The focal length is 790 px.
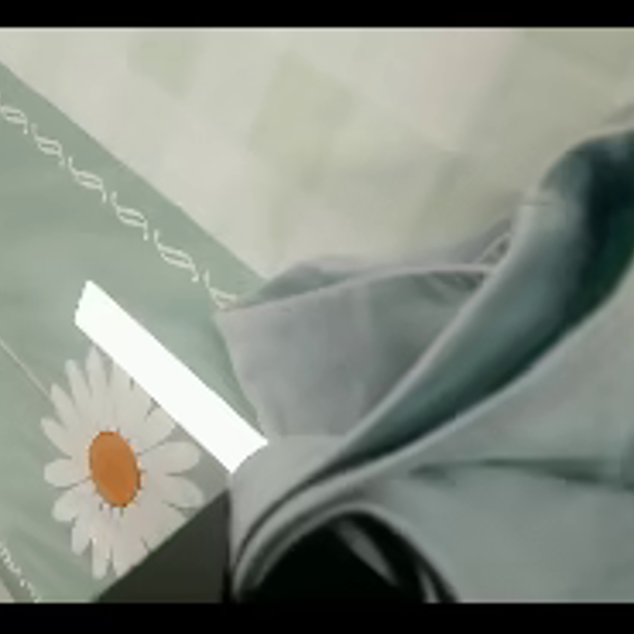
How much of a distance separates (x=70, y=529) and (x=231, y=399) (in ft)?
0.518

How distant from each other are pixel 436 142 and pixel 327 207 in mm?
50

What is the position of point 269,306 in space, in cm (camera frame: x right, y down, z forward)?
(-2.0, -0.4, 32.6)

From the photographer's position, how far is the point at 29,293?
431 mm

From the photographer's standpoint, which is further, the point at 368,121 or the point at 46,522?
the point at 46,522

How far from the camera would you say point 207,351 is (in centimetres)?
35.3

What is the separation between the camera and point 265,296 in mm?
330

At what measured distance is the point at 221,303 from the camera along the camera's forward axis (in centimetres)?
34.5

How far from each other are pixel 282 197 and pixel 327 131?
0.106 ft

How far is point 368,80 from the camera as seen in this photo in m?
0.292

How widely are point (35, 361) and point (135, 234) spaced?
0.374ft

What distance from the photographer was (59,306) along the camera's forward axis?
41.6cm

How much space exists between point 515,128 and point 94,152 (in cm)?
21.4

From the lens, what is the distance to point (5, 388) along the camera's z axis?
457mm

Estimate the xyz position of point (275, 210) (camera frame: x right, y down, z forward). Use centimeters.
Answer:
(-1.7, -4.3, 32.4)

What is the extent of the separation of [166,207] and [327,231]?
0.299ft

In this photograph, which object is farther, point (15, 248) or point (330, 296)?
point (15, 248)

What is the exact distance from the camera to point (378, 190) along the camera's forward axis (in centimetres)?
29.5

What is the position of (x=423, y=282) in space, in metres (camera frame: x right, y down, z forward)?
(0.037, -0.012, 0.285)

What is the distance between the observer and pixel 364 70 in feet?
0.959

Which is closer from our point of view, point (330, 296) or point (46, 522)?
point (330, 296)
